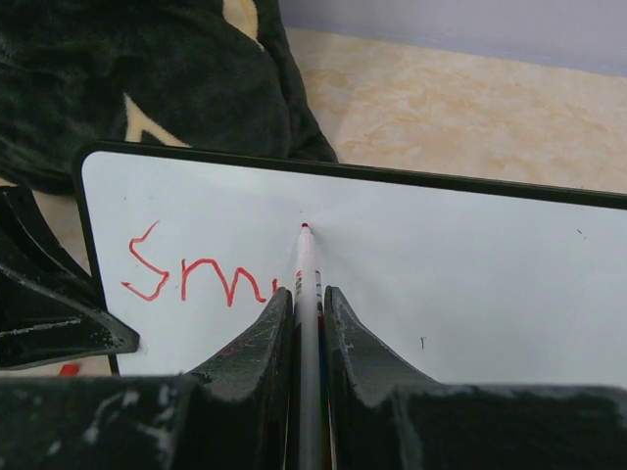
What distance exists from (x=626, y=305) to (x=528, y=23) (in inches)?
15.68

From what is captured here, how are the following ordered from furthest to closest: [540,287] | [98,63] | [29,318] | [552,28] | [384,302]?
[552,28] → [98,63] → [29,318] → [384,302] → [540,287]

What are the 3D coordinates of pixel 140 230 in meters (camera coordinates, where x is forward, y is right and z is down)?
(0.231, -0.094, -0.002)

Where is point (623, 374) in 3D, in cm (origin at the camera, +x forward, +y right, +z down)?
(18.9, 14.3, 6.4)

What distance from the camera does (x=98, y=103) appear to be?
0.325m

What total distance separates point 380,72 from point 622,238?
38.3 centimetres

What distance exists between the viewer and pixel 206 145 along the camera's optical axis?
1.172 ft

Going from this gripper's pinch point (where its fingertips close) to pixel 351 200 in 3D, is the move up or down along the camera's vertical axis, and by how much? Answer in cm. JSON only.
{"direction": "up", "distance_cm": 3.7}

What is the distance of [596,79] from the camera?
0.455 metres

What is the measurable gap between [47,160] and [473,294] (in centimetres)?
35.3

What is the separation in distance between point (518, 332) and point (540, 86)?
0.370m

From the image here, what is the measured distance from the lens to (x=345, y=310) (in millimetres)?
121

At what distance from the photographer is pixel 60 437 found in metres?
0.032

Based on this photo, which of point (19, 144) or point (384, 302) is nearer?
point (384, 302)

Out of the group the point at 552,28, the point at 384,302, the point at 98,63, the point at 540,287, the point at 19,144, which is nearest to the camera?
the point at 540,287

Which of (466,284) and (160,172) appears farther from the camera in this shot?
(160,172)

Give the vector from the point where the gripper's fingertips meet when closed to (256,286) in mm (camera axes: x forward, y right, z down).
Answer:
(77, -30, 6)

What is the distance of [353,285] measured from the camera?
21.0 centimetres

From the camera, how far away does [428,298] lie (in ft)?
0.663

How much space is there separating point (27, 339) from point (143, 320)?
69 millimetres

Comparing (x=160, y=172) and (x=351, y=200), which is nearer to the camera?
(x=351, y=200)

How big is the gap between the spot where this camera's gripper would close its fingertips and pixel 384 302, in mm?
71

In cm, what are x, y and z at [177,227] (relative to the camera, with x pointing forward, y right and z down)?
(22.4, -7.1, -0.4)

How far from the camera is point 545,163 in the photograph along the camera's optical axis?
409 mm

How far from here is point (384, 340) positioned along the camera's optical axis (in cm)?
21.8

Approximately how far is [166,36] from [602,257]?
0.317 m

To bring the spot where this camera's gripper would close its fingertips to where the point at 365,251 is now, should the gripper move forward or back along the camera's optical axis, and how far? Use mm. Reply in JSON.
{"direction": "forward", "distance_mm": 52}
